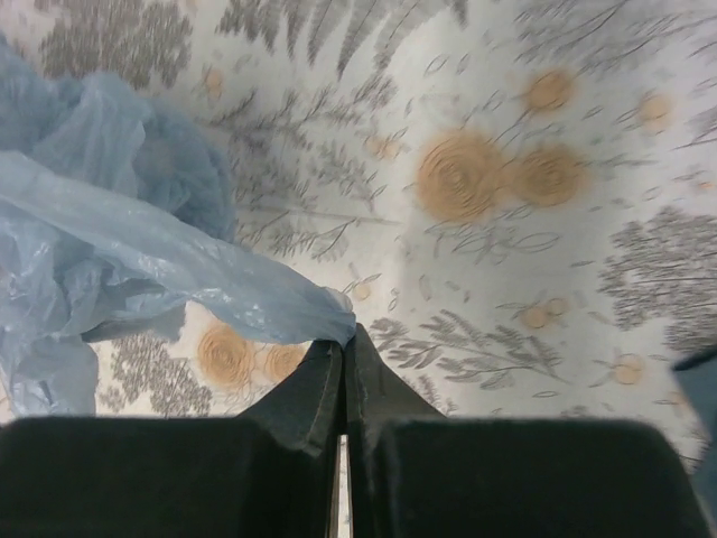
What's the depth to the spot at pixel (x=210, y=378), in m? 0.297 m
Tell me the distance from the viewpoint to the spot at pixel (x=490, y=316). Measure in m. 0.243 m
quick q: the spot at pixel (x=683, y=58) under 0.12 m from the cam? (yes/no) no
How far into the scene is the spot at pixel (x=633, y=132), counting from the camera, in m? 0.217 m
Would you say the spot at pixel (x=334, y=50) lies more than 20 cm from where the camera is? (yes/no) yes
